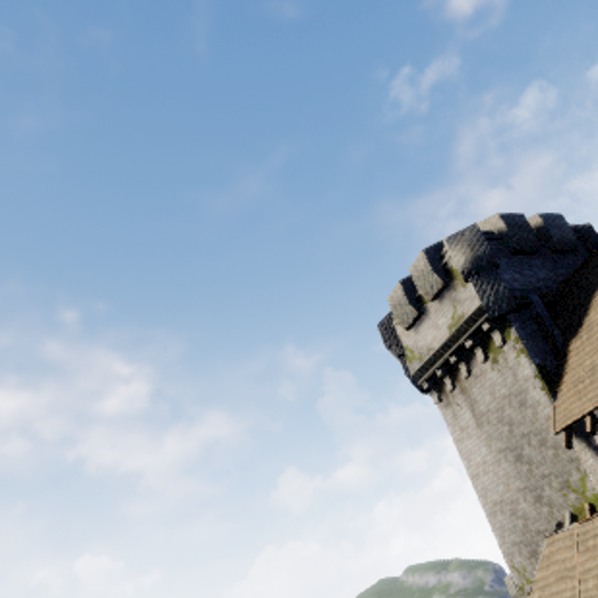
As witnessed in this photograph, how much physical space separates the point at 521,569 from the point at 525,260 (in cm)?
1169

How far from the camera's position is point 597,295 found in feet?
70.8

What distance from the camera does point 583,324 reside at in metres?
21.6

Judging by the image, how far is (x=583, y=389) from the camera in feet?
65.4

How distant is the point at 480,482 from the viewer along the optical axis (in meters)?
24.6

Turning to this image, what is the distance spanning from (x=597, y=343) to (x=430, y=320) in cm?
720

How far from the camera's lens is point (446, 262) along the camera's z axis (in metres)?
24.9

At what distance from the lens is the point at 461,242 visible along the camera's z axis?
78.3 feet

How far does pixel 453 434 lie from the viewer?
25955 millimetres

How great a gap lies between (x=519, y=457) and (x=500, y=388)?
261cm

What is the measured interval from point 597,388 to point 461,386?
669 cm

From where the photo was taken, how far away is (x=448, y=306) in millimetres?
25028

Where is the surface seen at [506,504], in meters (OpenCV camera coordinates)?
(7.88, 7.83, 23.35)

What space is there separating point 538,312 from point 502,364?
2.36 m

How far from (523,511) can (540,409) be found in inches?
160

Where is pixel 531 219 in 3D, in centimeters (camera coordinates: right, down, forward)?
(980, -328, 2608)

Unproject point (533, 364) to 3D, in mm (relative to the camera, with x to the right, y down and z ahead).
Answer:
(8333, 2383, 21916)

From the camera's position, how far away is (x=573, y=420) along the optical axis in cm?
1961
